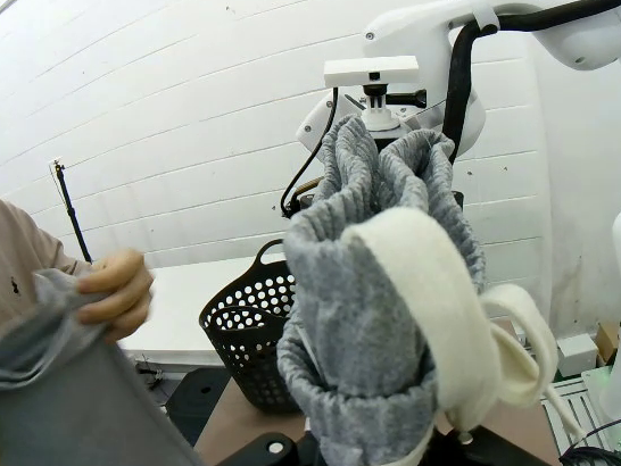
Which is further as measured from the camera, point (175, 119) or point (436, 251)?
point (175, 119)

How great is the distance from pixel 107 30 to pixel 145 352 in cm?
158.0

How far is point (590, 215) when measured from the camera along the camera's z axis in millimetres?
1503

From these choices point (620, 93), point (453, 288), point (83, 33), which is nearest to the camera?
point (453, 288)

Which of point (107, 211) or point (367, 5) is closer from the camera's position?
point (367, 5)

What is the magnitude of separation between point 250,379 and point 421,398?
62.0cm

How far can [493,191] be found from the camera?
1.61 meters

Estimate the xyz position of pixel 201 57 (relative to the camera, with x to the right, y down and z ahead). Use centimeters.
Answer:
(-48.1, -77.6, 166.2)

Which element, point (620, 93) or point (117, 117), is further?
point (117, 117)

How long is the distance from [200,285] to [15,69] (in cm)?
182.8

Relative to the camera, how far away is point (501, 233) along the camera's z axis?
1649 millimetres

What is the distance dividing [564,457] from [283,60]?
1.64m

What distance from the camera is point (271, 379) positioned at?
25.06 inches

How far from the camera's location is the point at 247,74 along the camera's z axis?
1.65 meters

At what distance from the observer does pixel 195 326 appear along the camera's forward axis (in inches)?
42.06

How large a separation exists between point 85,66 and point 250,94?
0.93 metres

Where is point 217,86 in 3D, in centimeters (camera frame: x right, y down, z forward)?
(-40.6, -63.8, 169.1)

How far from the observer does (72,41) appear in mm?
1718

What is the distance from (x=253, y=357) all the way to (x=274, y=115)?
1.27 metres

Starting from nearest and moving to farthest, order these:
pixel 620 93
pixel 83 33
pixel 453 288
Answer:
1. pixel 453 288
2. pixel 620 93
3. pixel 83 33

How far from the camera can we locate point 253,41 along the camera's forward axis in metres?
1.61

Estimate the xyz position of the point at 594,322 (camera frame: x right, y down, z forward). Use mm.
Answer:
(1380, 422, 1633)

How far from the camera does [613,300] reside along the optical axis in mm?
1581
